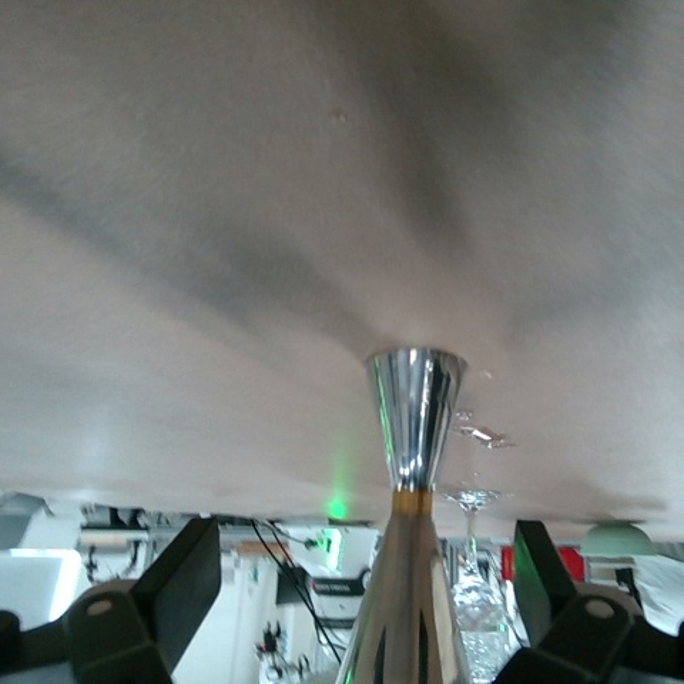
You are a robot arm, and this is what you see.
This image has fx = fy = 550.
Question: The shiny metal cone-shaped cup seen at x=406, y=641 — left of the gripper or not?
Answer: no

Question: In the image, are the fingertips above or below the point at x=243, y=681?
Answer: above

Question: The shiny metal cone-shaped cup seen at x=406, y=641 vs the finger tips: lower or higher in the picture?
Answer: lower

